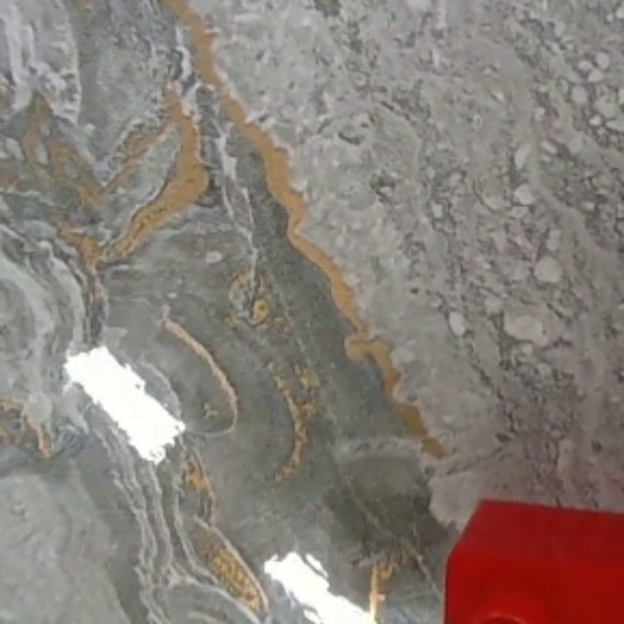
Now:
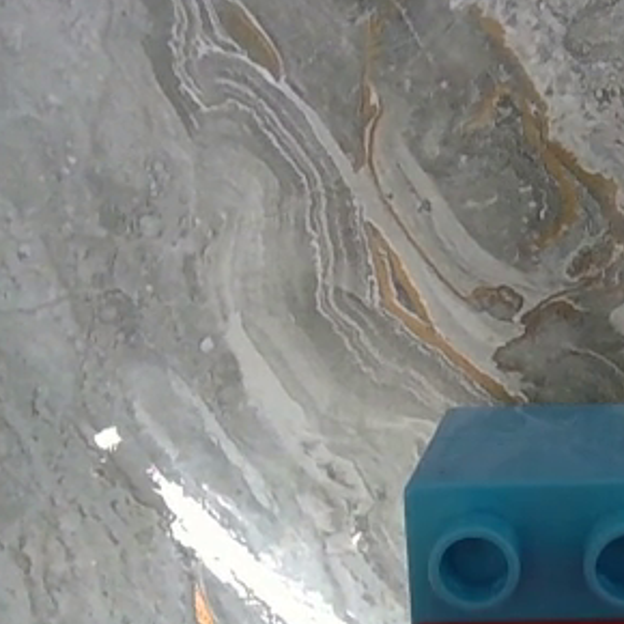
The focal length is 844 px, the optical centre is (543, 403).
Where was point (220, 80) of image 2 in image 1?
[195, 614]
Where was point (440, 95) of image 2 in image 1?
out of view
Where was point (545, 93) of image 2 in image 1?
out of view
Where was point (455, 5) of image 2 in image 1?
hidden
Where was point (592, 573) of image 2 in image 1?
moved
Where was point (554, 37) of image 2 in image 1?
hidden
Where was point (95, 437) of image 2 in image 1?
out of view
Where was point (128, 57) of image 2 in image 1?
[88, 579]
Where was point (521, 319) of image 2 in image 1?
out of view
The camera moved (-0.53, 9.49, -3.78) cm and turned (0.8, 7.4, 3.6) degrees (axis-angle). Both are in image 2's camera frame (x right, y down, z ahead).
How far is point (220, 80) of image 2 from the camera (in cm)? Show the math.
Match in image 1: (195, 614)
Lens distortion: small
With the camera's turn undone = (195, 614) rotated by (-0.8, -7.4, -3.6) degrees = (74, 667)
Shift in y = 667 − 80 = 587 px
Pixels from centre = 667 − 403 = 264 px
Depth = (focal length × move down − pixels from centre × move ahead) ÷ shift = (844 × 9.49 − 264 × (-3.78)) ÷ 587 = (8009.56 − (-997.92)) ÷ 587 = 9007.48 ÷ 587 = 15.3 cm
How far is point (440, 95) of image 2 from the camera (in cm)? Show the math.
Match in image 1: out of view, so can't triangulate
Depth ≈ 15.4 cm
